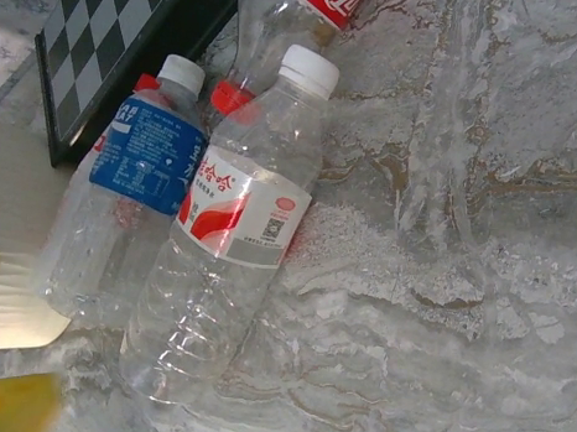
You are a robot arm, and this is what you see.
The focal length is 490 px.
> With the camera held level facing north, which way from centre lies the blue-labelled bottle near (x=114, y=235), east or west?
west
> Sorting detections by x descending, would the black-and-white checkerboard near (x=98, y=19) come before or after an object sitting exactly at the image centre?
after
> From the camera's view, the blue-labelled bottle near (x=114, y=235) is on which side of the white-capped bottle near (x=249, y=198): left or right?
left
